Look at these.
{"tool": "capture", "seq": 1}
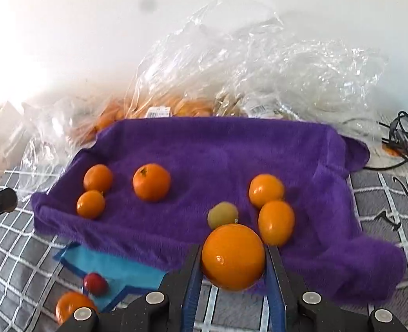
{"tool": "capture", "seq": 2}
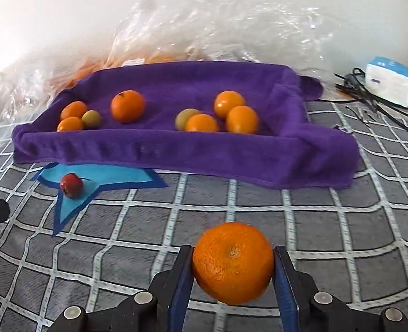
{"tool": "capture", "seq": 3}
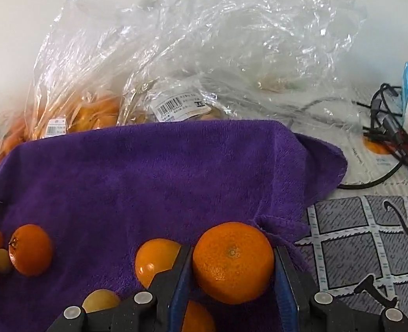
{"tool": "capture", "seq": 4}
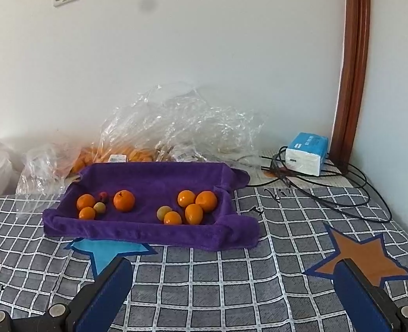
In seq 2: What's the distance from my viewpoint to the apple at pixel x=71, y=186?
7.7 in

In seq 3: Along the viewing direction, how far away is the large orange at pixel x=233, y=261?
3.8 in

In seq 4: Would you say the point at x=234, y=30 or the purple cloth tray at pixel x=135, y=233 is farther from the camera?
the point at x=234, y=30

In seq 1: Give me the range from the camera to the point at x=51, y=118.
16.1 in

